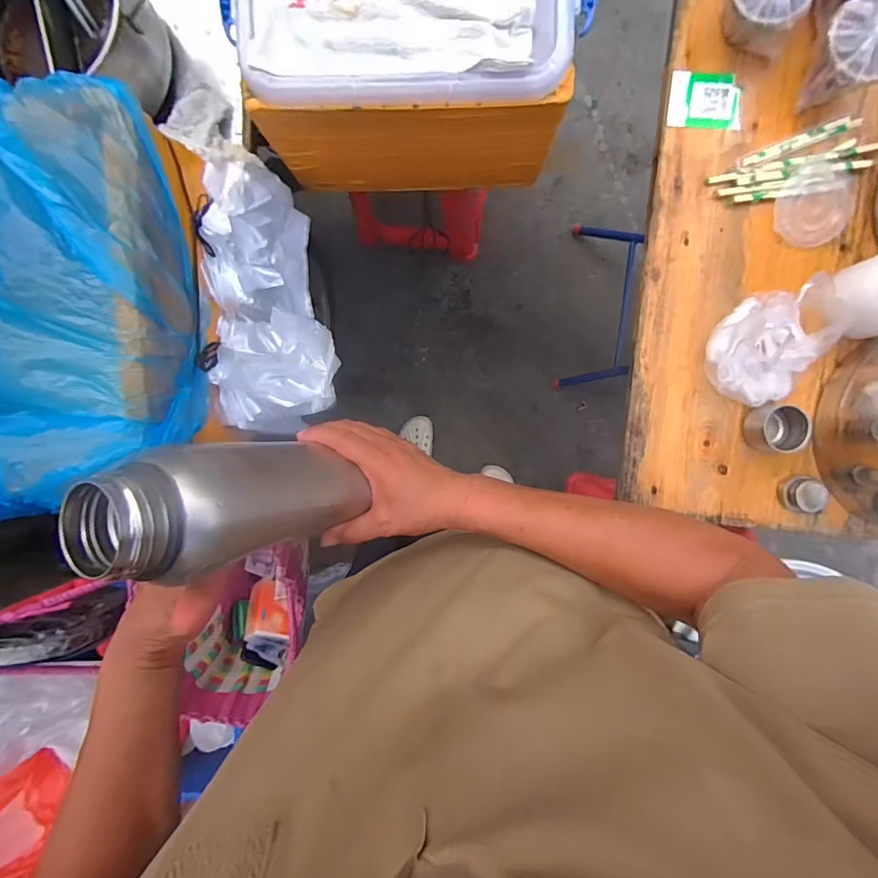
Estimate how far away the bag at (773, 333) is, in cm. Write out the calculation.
Edges: (705, 368), (842, 326)
True span ≈ 21.1 cm
Span in the image = √((842 − 705)² + (368 − 326)²) = 143 px
Focal length ≈ 470 px
Distance = focal length × true span / span in the image = 470 × 21.1 / 143 = 69.3 cm
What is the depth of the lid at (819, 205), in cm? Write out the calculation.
Edges: (813, 164), (813, 248)
True span ≈ 12.9 cm
Span in the image = 248 − 164 = 84 px
Distance = focal length × true span / span in the image = 470 × 12.9 / 84 = 72.2 cm
